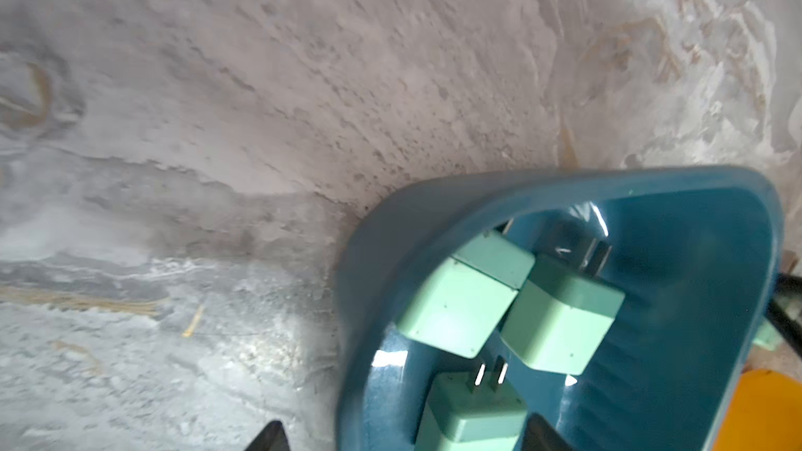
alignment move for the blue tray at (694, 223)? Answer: Slide 115 millimeters to the right and 27 millimeters up.
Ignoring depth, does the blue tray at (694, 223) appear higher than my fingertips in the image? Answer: Yes.
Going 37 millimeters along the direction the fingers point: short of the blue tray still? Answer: yes
